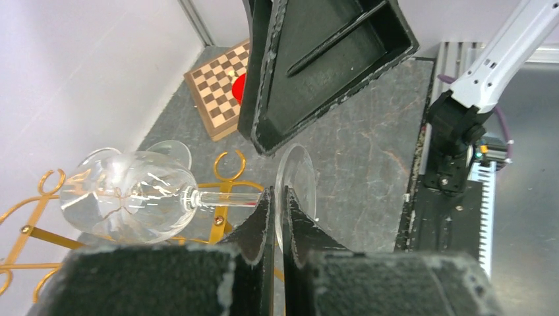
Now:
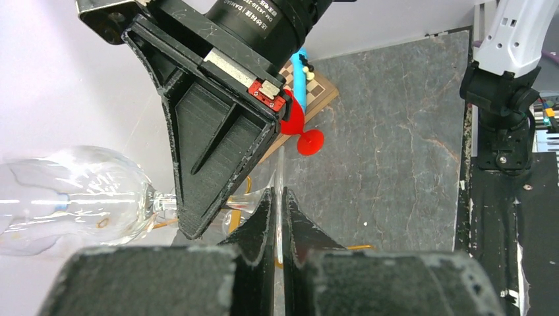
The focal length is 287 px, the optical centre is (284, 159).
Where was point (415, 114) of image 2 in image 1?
[377, 126]
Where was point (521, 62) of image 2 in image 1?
[487, 101]
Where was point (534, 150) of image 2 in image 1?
[469, 178]
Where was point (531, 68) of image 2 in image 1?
[489, 109]
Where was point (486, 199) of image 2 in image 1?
[426, 213]
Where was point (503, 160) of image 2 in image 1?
[444, 182]
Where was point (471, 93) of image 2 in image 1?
[438, 118]
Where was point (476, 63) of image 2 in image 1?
[450, 92]
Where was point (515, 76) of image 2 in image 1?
[479, 111]
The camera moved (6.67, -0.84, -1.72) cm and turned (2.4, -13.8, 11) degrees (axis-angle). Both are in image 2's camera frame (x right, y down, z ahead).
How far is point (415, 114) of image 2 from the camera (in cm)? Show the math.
Match in image 1: (377, 126)
Lens distortion: small
Corrected for the turn = (377, 126) rotated by (-2.4, 13.8, -11) degrees = (452, 109)
Disparity in x = 452 − 415 = 37 px
Pixels from centre = 452 − 284 = 168 px
Depth = (focal length × move right − pixels from centre × move ahead) / disparity = (287 × 6.67 − 168 × (-1.72)) / 37 = (1914.29 − (-288.96)) / 37 = 2203.25 / 37 = 59.5 cm
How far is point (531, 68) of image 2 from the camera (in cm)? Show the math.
Match in image 1: (489, 109)
Lens distortion: small
Corrected for the turn = (489, 109) rotated by (-2.4, 13.8, -11) degrees = (597, 56)
Disparity in x = 597 − 531 = 66 px
Pixels from centre = 597 − 284 = 313 px
Depth = (focal length × move right − pixels from centre × move ahead) / disparity = (287 × 6.67 − 313 × (-1.72)) / 66 = (1914.29 − (-538.36)) / 66 = 2452.65 / 66 = 37.2 cm
